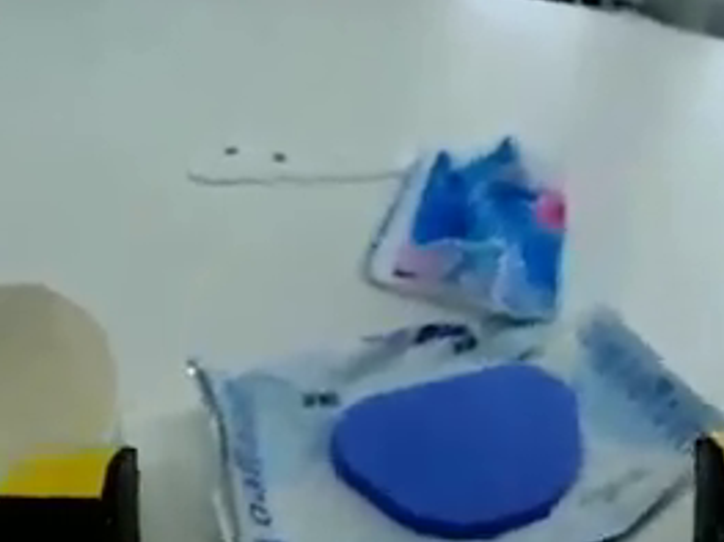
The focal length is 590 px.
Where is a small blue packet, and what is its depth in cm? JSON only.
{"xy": [477, 221], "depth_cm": 31.5}
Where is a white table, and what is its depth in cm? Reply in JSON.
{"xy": [9, 116], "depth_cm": 37.0}
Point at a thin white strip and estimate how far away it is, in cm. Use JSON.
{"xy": [260, 166], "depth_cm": 37.9}
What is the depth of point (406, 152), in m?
0.431
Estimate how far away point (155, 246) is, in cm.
29.4
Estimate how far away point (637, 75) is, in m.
0.756
